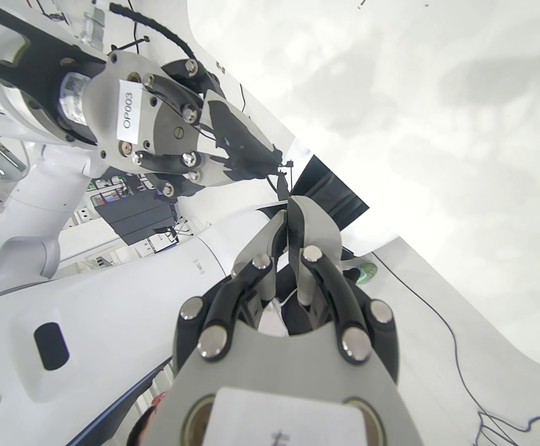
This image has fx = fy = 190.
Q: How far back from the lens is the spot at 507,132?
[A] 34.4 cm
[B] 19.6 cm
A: B
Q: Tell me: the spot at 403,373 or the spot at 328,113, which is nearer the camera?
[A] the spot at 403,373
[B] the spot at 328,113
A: B
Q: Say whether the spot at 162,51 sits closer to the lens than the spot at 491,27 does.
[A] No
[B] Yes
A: A
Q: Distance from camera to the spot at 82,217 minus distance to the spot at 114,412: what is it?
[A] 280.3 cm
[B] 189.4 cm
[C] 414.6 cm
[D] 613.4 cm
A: C
